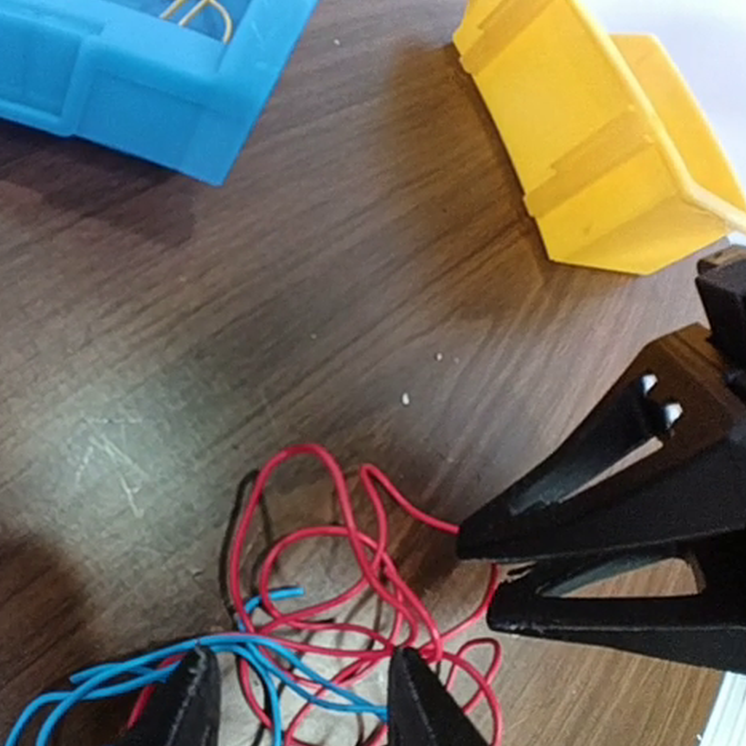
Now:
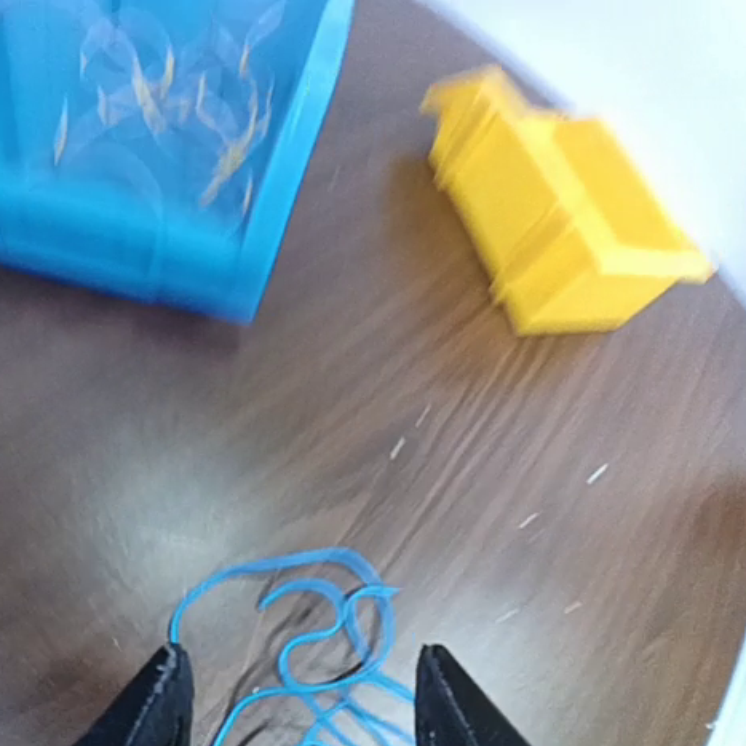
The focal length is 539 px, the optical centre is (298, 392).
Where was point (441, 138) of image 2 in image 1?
[477, 13]
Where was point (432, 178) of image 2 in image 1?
[457, 62]
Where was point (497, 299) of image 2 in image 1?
[532, 216]
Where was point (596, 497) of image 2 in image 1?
hidden
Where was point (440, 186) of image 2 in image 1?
[469, 70]
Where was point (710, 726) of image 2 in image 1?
[698, 739]
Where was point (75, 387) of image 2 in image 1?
out of view
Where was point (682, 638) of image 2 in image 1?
hidden
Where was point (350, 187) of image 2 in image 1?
[360, 49]
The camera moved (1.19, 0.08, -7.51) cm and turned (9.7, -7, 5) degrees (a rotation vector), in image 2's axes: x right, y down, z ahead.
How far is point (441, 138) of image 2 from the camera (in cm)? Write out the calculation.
In image 1: (477, 13)
Lens distortion: too large to triangulate
Depth by eye ~ 31.5 cm
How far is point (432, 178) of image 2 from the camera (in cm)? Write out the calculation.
In image 1: (457, 62)
Lens distortion: too large to triangulate
Depth by eye ~ 33.1 cm
